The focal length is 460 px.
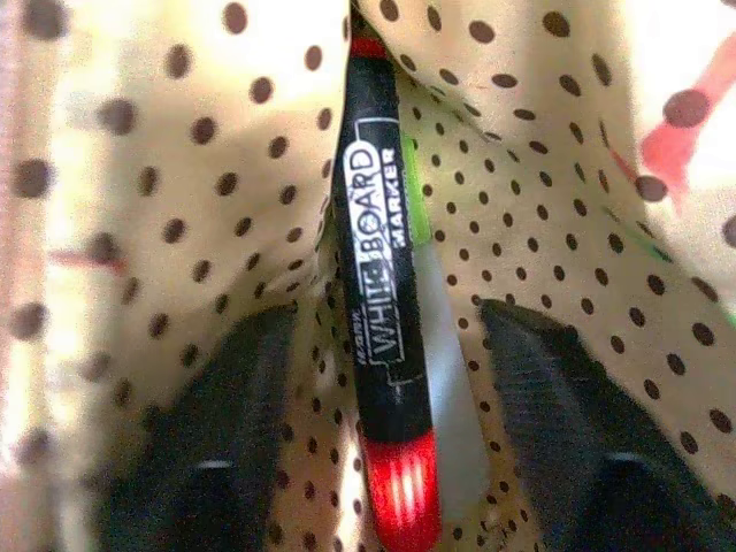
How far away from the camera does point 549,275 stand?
115 mm

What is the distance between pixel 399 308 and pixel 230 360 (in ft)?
0.159

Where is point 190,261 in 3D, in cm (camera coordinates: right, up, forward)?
(-2.7, 0.2, 7.1)

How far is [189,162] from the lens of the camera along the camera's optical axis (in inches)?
2.55

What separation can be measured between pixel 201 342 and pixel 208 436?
21mm

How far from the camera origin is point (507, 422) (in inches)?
3.70

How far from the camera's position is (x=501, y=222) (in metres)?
0.123

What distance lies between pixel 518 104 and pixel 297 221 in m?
0.050

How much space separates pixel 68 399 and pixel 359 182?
7.3 cm

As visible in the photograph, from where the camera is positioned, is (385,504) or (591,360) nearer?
(591,360)

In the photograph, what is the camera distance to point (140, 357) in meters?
0.067

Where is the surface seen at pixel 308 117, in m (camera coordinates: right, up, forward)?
(-0.009, 0.028, 0.079)

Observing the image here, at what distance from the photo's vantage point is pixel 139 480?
0.060m

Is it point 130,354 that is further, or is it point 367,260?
point 367,260

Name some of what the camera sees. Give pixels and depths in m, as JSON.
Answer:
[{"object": "markers", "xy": [381, 289], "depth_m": 0.111}]

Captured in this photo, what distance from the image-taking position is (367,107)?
104 millimetres

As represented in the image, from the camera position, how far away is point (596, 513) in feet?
0.214

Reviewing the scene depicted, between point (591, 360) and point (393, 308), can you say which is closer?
point (591, 360)
